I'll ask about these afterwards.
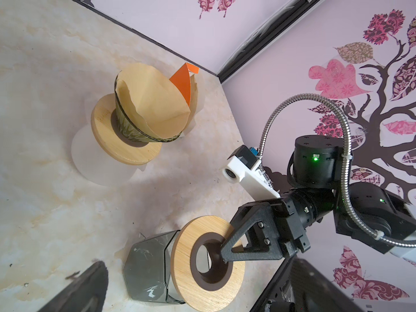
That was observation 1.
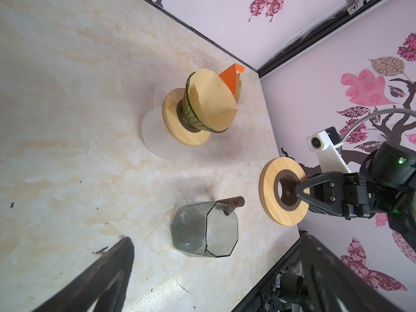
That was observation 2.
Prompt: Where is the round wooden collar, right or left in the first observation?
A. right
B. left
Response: B

